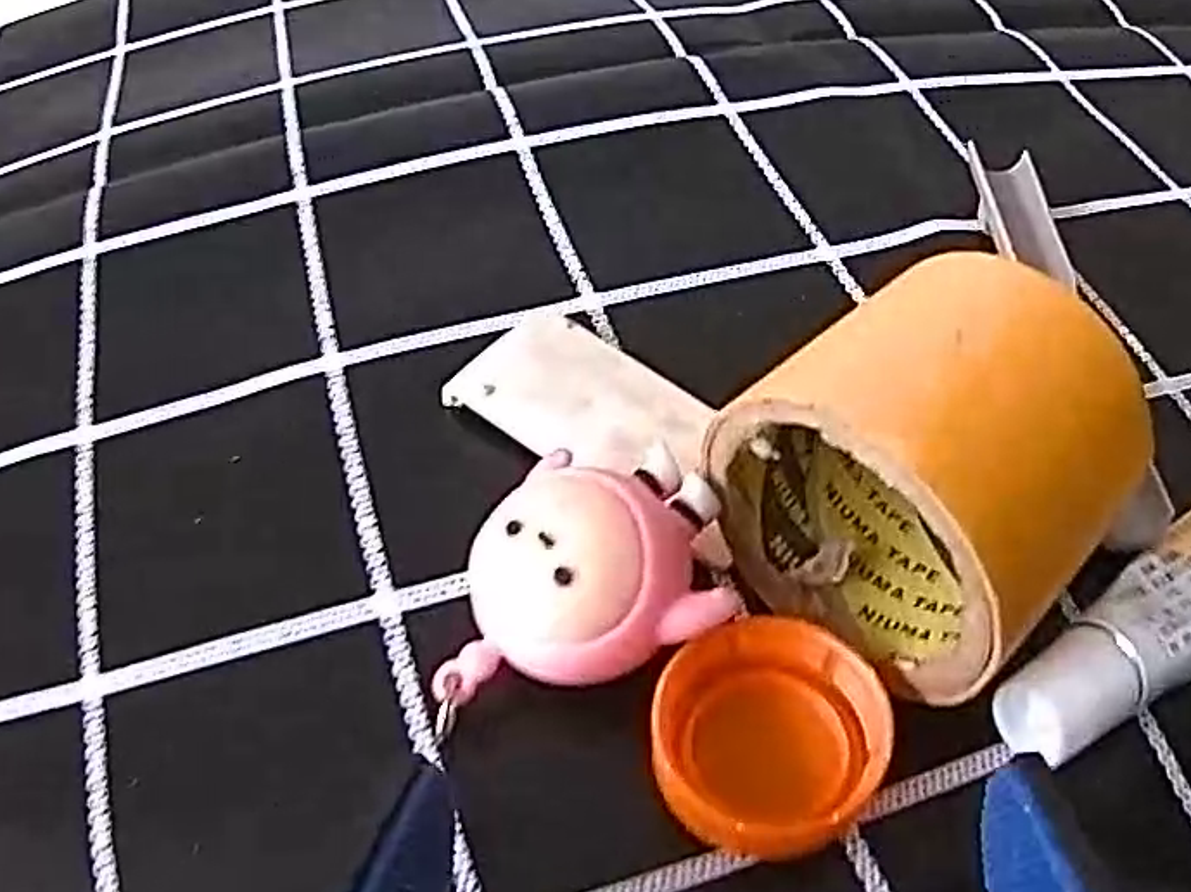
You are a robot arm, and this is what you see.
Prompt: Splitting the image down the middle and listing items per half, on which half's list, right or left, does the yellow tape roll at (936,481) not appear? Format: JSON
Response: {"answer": "left"}

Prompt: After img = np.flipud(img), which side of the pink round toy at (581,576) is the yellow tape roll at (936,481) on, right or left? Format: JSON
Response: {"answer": "right"}

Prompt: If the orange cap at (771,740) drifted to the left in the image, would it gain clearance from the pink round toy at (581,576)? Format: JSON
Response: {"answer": "no"}

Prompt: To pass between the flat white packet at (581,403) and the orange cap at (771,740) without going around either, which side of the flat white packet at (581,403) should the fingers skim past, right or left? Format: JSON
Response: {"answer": "right"}

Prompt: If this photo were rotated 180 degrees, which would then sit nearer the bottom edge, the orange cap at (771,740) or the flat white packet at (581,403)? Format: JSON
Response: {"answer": "the flat white packet"}

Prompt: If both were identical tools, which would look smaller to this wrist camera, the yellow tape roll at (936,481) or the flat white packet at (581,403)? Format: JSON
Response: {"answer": "the flat white packet"}

